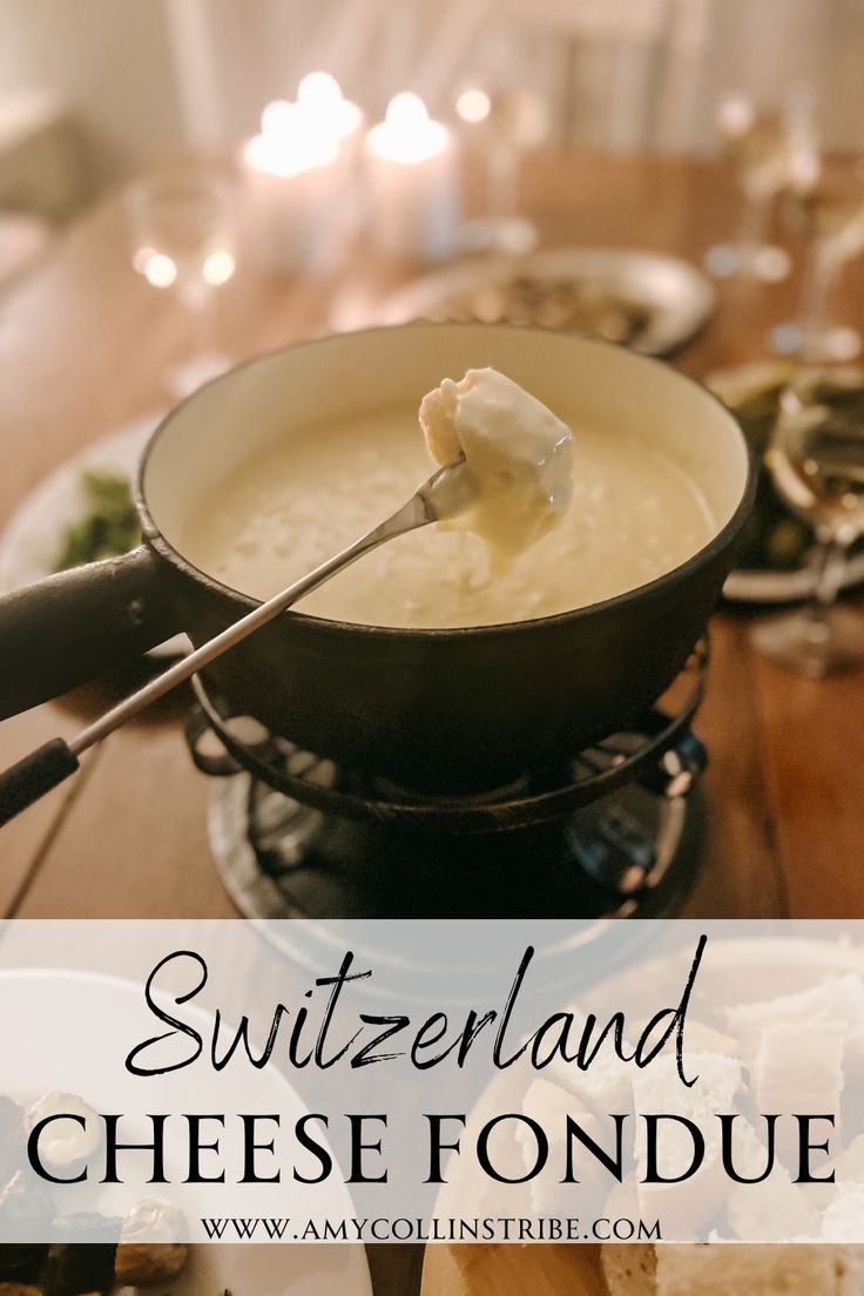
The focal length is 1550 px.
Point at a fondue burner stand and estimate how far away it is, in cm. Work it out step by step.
Pixel: (459, 837)
Endpoints: (210, 830), (696, 822)
Apparent span = sqrt((696 - 210)**2 + (830 - 822)**2) = 486 px
Physical span ~ 19.1 cm
Depth = focal length * physical span / apparent span = 1550 * 19.1 / 486 = 60.9 cm
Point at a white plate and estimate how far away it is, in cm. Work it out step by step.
Pixel: (579, 265)
Endpoints: (375, 308), (714, 295)
Apparent span = sqrt((714 - 375)**2 + (308 - 295)**2) = 339 px
Physical span ~ 22.6 cm
Depth = focal length * physical span / apparent span = 1550 * 22.6 / 339 = 103.3 cm
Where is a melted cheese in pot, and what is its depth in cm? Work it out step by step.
Pixel: (438, 559)
Endpoints: (186, 527), (714, 532)
Apparent span = sqrt((714 - 186)**2 + (532 - 527)**2) = 528 px
Physical span ~ 20.6 cm
Depth = focal length * physical span / apparent span = 1550 * 20.6 / 528 = 60.5 cm
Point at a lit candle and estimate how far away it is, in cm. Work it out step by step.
Pixel: (292, 189)
Endpoints: (284, 100), (298, 269)
Apparent span = sqrt((298 - 284)**2 + (269 - 100)**2) = 170 px
Physical span ~ 11.8 cm
Depth = focal length * physical span / apparent span = 1550 * 11.8 / 170 = 107.6 cm
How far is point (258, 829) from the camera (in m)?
0.635
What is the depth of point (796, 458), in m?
0.709
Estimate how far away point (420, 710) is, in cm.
52.1
